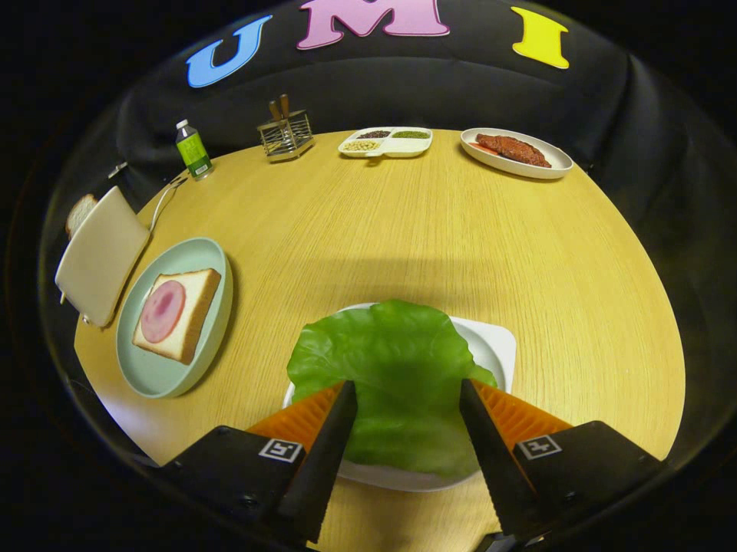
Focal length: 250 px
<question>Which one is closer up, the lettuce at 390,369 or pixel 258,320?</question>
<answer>That would be the lettuce at 390,369.</answer>
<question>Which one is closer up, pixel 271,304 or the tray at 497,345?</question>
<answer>That would be the tray at 497,345.</answer>
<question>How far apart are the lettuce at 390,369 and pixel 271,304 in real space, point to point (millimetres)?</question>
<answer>I get 133 millimetres.</answer>
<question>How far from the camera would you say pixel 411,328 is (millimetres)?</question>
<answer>That's 151 millimetres.</answer>
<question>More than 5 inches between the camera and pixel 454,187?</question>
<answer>Yes.</answer>
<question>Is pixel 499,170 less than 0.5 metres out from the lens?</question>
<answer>Yes.</answer>
